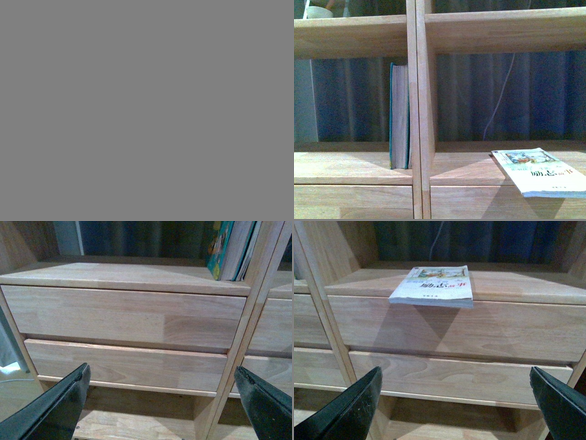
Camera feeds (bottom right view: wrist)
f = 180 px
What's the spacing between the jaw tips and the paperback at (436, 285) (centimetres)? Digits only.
27.3

